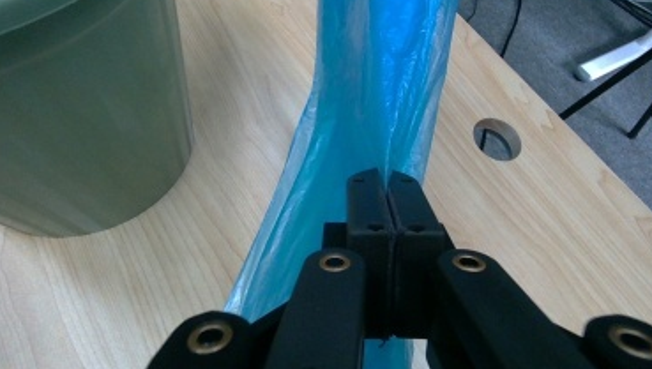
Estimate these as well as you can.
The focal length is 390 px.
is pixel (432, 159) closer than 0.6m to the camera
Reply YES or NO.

YES.

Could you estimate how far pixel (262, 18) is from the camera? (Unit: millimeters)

Approximately 400mm.

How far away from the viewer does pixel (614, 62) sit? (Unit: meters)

Approximately 1.328m.

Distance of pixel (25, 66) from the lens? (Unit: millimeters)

Approximately 140mm.

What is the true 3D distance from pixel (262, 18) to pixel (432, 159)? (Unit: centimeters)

Approximately 22.7cm.

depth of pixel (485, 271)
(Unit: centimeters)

Approximately 6.9cm.

